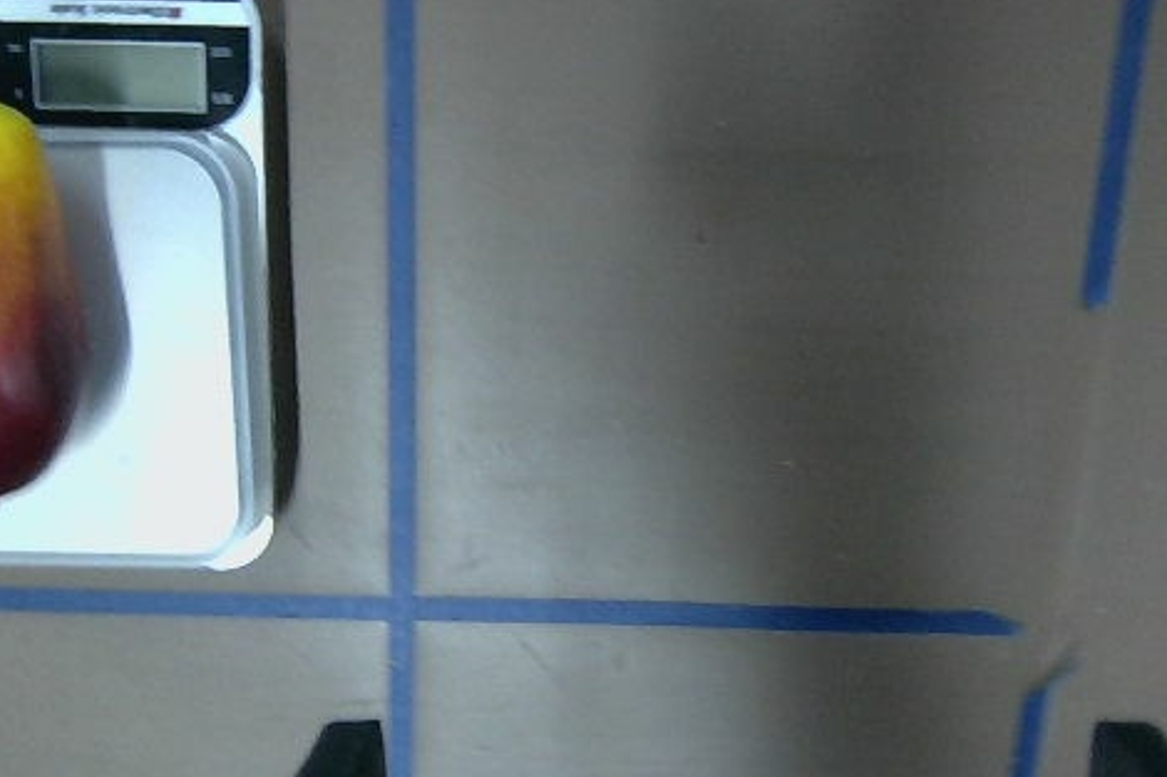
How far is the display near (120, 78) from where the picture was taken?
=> 37.6cm.
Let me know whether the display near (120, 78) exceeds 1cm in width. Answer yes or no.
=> Yes.
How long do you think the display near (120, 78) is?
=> 5.5cm.
